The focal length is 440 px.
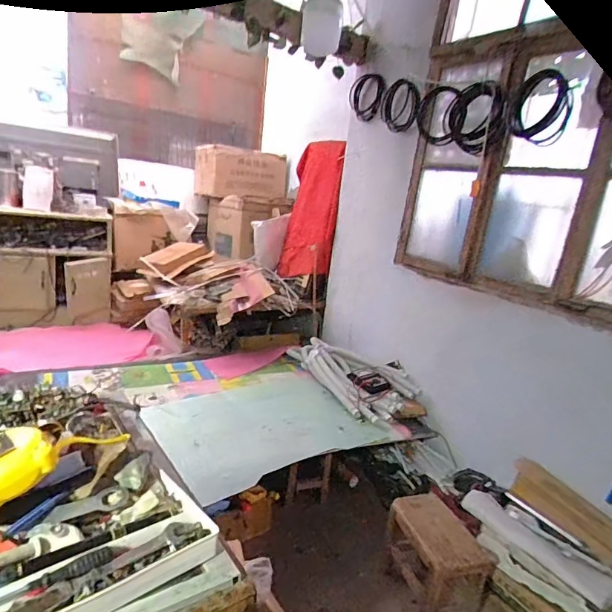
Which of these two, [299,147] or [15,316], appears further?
[299,147]

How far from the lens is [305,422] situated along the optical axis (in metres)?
1.69

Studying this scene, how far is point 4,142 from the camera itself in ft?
7.68

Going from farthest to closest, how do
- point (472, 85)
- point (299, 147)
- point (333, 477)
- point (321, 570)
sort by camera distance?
point (299, 147) → point (333, 477) → point (472, 85) → point (321, 570)

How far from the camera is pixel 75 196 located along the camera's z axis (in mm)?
2448

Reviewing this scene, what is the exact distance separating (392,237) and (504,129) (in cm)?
67.5

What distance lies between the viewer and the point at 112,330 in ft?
7.78

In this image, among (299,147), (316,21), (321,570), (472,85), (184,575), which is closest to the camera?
(184,575)

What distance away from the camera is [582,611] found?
1201 mm

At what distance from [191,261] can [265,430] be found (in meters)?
1.25

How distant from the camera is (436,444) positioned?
1804 mm

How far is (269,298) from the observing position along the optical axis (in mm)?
2222

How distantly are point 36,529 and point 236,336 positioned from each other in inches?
79.13

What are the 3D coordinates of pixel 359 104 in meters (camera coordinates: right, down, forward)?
(0.245, -0.929, 2.030)

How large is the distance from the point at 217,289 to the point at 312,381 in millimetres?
705

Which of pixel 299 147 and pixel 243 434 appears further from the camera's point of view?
pixel 299 147

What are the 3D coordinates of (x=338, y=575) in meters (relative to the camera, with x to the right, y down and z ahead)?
(0.101, 0.843, 1.377)

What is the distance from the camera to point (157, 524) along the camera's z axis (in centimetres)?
42.8

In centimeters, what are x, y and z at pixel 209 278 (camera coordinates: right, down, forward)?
(-50.5, -14.5, 229.6)

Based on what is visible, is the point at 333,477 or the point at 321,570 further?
the point at 333,477

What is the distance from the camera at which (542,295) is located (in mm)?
1506

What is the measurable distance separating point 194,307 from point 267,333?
45.9cm

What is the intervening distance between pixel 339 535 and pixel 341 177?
163.2 centimetres
